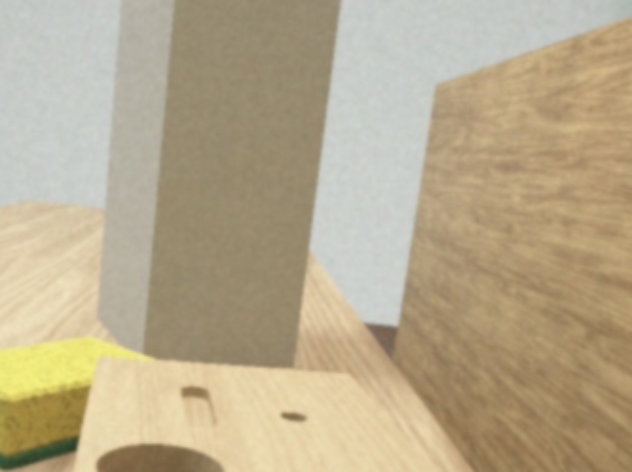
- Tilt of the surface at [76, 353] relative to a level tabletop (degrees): 0
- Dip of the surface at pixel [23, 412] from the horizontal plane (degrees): 90
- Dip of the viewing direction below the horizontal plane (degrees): 5
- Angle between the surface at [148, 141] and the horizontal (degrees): 90
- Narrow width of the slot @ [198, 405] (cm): 1.0
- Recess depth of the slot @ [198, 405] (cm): 0.4
